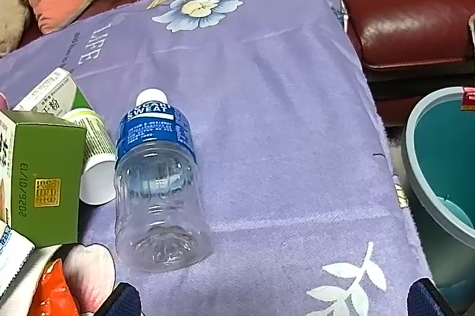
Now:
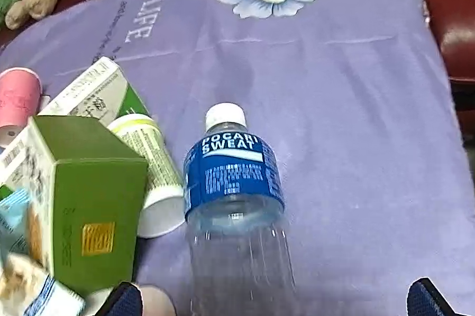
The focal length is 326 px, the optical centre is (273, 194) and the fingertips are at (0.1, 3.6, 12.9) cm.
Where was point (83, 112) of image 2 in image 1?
[41, 110]
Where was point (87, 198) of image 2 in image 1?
[39, 156]
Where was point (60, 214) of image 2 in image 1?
[17, 168]
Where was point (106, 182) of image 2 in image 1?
[54, 141]
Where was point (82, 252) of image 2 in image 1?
[34, 204]
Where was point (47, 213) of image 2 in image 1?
[8, 171]
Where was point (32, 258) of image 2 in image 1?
out of view
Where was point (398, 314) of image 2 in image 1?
[310, 243]
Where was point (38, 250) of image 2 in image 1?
[1, 209]
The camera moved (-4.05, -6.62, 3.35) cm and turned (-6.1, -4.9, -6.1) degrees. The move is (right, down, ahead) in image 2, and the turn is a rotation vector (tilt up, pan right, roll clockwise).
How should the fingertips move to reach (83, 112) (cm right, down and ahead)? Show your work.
In image 1: (41, 110)
Lens distortion: too large to triangulate
Depth by eye ≈ 23.2 cm
Right of the camera ≈ -15.8 cm
Down from the camera ≈ -6.8 cm
From the fingertips = (right, down, depth) - fingertips = (-15.8, -6.8, 23.2) - (0.1, 3.6, 12.9) = (-15.9, -10.4, 10.3) cm
Would closing now pinch that exact spot? no
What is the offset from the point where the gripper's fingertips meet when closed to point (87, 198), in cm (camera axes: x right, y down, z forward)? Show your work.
In image 1: (39, 156)
Lens distortion: too large to triangulate
Depth by eye ≈ 16.2 cm
Right of the camera ≈ -10.5 cm
Down from the camera ≈ 0.3 cm
From the fingertips = (right, down, depth) - fingertips = (-10.5, 0.3, 16.2) - (0.1, 3.6, 12.9) = (-10.6, -3.3, 3.3) cm
Would closing now pinch that exact spot? no
